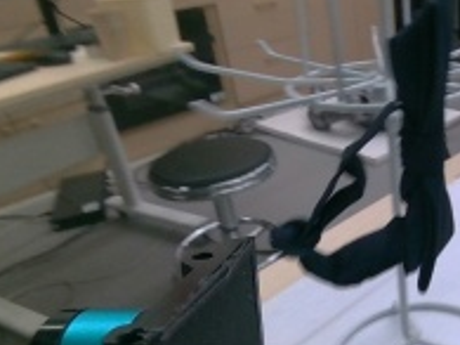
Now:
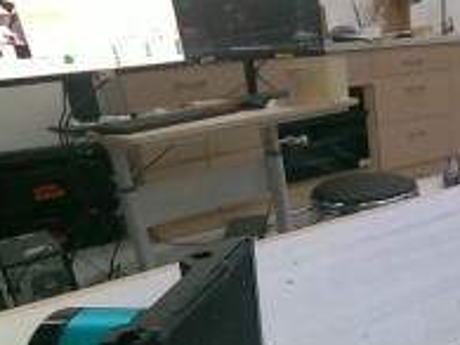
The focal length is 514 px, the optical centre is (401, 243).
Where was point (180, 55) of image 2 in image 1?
out of view
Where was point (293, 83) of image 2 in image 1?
[103, 32]
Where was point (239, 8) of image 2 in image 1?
out of view
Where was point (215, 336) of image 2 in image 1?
on the gripper
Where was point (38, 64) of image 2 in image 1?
out of view
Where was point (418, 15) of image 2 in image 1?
out of view
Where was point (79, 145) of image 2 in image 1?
out of view
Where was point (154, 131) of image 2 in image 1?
out of view
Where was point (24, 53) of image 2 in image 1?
out of view
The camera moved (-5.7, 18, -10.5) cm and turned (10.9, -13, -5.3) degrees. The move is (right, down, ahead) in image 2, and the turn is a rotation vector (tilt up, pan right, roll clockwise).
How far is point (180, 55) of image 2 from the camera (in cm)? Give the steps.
In image 1: out of view, so can't triangulate
Estimated depth ≈ 166.6 cm
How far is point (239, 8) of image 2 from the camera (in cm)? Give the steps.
In image 1: out of view, so can't triangulate
Estimated depth ≈ 177.4 cm
